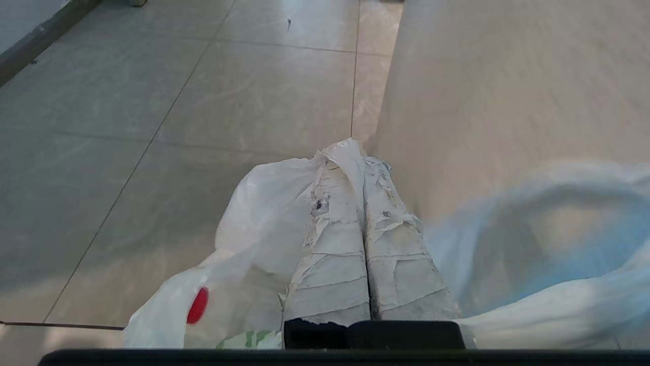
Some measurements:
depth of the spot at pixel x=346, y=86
4.0 feet
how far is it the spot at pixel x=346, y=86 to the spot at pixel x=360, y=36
1.2 feet
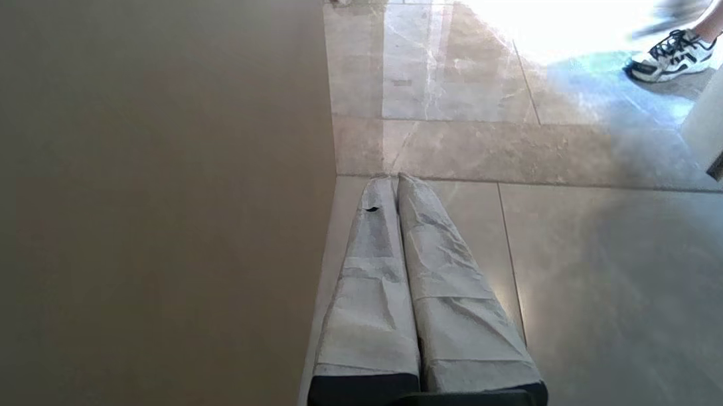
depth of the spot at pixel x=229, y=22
1.2 feet
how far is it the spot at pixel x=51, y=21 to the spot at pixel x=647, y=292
3.3 feet
